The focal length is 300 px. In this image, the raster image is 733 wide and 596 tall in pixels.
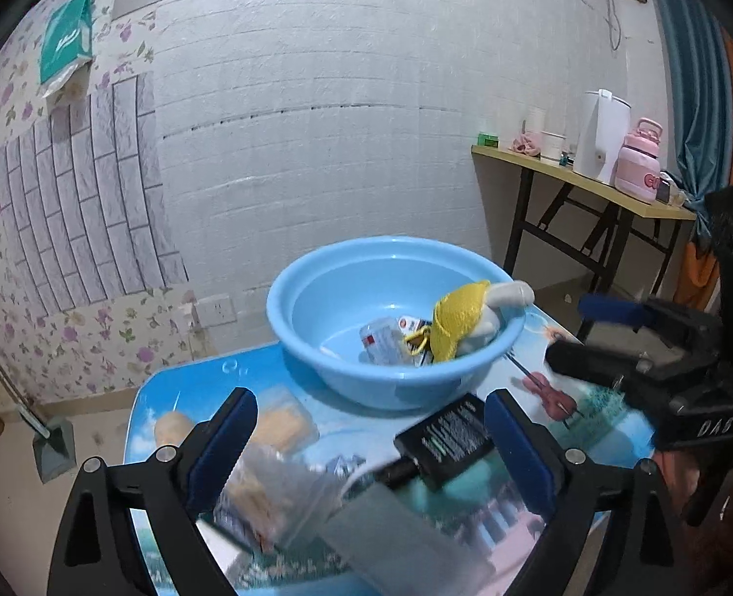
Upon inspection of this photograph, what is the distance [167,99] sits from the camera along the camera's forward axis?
0.47 meters

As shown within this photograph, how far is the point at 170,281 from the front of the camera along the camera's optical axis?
28.02 inches

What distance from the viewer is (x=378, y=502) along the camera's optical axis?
17.2 centimetres

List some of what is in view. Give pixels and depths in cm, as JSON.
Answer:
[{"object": "black power adapter", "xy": [446, 438], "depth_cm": 22.1}, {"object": "side table", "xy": [590, 183], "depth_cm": 47.9}, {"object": "small picture-covered table", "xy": [607, 435], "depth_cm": 21.4}, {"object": "light blue basin", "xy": [319, 293], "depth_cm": 35.6}]

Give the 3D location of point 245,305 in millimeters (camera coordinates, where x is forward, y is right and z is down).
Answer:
(840, -359, 20)

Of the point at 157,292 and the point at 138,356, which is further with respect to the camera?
the point at 138,356

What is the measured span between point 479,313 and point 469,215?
2.687 ft

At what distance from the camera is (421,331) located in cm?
31.2

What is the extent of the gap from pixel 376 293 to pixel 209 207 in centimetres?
53.7

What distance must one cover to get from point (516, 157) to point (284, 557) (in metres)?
0.89

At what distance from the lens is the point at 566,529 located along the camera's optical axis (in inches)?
1.47

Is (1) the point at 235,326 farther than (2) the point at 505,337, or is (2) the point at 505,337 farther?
(1) the point at 235,326

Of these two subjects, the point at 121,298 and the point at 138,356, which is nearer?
the point at 121,298

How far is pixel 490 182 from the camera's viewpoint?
91.2 centimetres

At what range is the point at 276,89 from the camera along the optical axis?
568 mm

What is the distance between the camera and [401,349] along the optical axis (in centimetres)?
27.1

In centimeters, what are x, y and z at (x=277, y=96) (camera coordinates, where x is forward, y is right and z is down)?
(57.9, -21.4, -48.3)

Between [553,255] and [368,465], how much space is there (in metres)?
1.42
